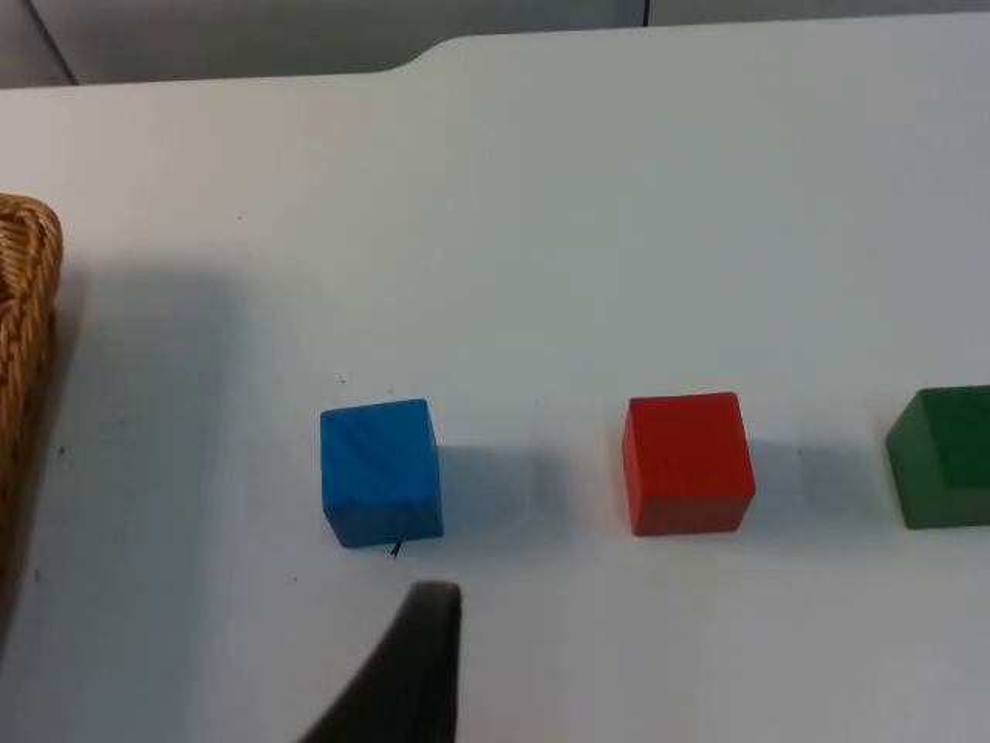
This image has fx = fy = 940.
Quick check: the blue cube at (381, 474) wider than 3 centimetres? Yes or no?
yes

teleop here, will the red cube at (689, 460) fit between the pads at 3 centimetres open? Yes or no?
no

